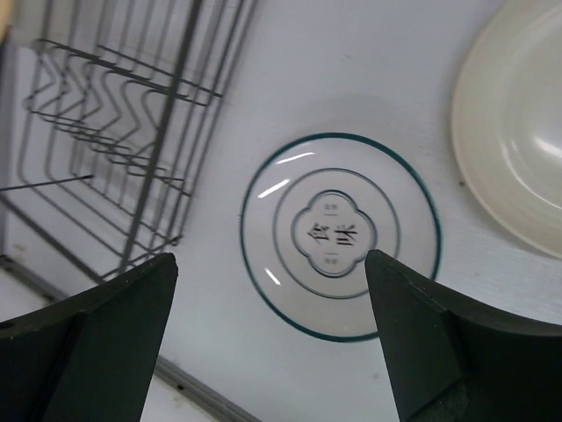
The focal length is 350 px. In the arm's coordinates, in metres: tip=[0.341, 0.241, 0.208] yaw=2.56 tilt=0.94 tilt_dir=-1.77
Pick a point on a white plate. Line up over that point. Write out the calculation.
White plate: at (341, 236)
Going straight down, the gripper lands at: (368, 229)
Offset right in the picture ≈ -0.024 m
Offset up in the picture ≈ -0.006 m
Picture right, in the arm's axes = (cos(yaw), sin(yaw)) = (cos(2.56), sin(2.56)) = (-0.836, 0.549)
Picture up, in the arm's axes = (-sin(yaw), cos(yaw)) = (-0.549, -0.836)
Move = offset right × picture right + offset up × picture up = -0.024 × (-0.836, 0.549) + (-0.006) × (-0.549, -0.836) = (0.023, -0.008) m
New position = tip + move = (0.341, 0.241) + (0.023, -0.008) = (0.364, 0.233) m
Distance to move = √(0.023² + (-0.008)²) = 0.024 m
Lined up to begin with (within 0.02 m)? 0.024 ≥ 0.02, so no
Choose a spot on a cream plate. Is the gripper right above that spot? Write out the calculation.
Cream plate: at (518, 167)
Going straight down, the gripper lands at: (368, 229)
Offset right in the picture ≈ 0.111 m
Offset up in the picture ≈ 0.048 m
Picture right, in the arm's axes = (cos(yaw), sin(yaw)) = (cos(2.56), sin(2.56)) = (-0.836, 0.549)
Picture up, in the arm's axes = (-sin(yaw), cos(yaw)) = (-0.549, -0.836)
Move = offset right × picture right + offset up × picture up = 0.111 × (-0.836, 0.549) + 0.048 × (-0.549, -0.836) = (-0.119, 0.021) m
New position = tip + move = (0.341, 0.241) + (-0.119, 0.021) = (0.222, 0.262) m
Distance to move = √((-0.119)² + 0.021²) = 0.121 m
Lined up (within 0.02 m)? 0.121 ≥ 0.02, so no
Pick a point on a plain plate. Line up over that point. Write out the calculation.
Plain plate: at (514, 132)
Going straight down, the gripper lands at: (368, 229)
Offset right in the picture ≈ 0.108 m
Offset up in the picture ≈ 0.073 m
Picture right, in the arm's axes = (cos(yaw), sin(yaw)) = (cos(2.56), sin(2.56)) = (-0.836, 0.549)
Picture up, in the arm's axes = (-sin(yaw), cos(yaw)) = (-0.549, -0.836)
Move = offset right × picture right + offset up × picture up = 0.108 × (-0.836, 0.549) + 0.073 × (-0.549, -0.836) = (-0.130, -0.002) m
New position = tip + move = (0.341, 0.241) + (-0.130, -0.002) = (0.211, 0.239) m
Distance to move = √((-0.130)² + (-0.002)²) = 0.130 m
Lined up to begin with (within 0.02 m)? 0.130 ≥ 0.02, so no
